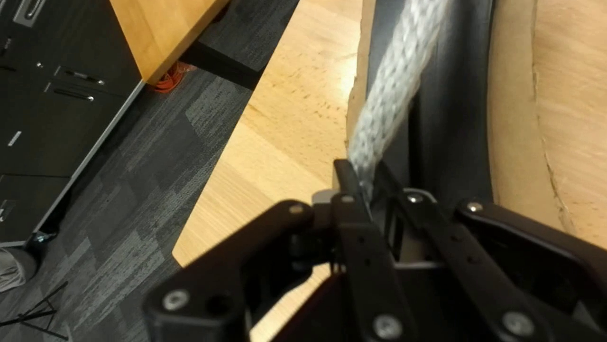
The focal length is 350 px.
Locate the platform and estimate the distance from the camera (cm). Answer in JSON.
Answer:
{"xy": [458, 118], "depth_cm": 17.0}

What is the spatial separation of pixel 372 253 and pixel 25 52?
1714 millimetres

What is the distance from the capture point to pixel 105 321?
203.4 centimetres

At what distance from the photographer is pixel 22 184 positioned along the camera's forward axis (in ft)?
6.084

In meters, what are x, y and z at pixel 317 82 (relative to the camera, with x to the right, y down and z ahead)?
(0.011, -0.081, 0.314)

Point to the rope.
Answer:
[396,81]

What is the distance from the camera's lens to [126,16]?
2.448 feet

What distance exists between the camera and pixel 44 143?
68.02 inches

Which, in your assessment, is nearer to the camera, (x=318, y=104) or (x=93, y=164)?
(x=318, y=104)

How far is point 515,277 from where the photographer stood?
0.109m

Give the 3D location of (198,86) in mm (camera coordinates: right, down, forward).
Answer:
(-539, -436, 1769)

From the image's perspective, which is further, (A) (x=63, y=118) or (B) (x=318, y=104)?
(A) (x=63, y=118)

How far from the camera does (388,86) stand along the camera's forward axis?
143mm

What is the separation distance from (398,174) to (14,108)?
6.075 ft

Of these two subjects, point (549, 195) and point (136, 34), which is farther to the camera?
point (136, 34)

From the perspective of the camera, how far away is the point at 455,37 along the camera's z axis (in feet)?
0.555

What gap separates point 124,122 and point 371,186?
2256mm

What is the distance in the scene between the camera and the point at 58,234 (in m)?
2.421

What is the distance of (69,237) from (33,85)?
127.2cm
